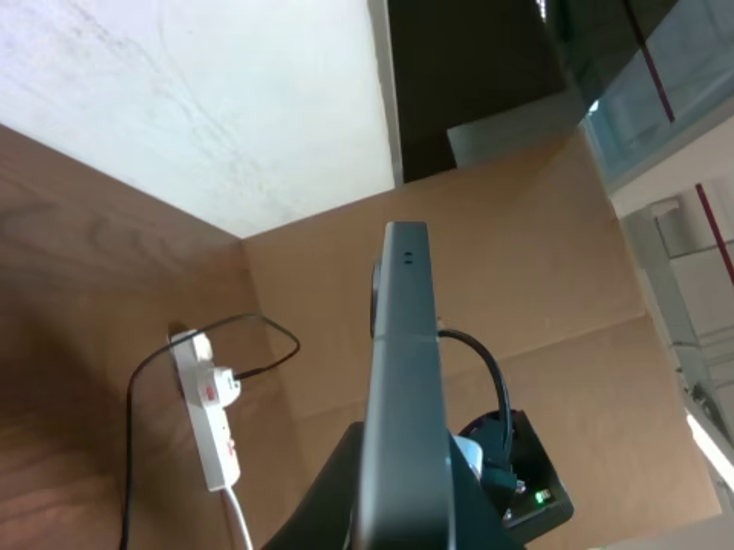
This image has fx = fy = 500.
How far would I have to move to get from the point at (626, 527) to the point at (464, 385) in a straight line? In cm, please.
Roughly 41.5 cm
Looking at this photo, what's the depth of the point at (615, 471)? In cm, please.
Roughly 95.5 cm
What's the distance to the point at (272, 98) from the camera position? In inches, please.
Roughly 22.8 in
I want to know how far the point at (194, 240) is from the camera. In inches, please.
Roughly 33.7 in
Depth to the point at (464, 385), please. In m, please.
Roughly 1.018 m
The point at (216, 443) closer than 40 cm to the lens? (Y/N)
N
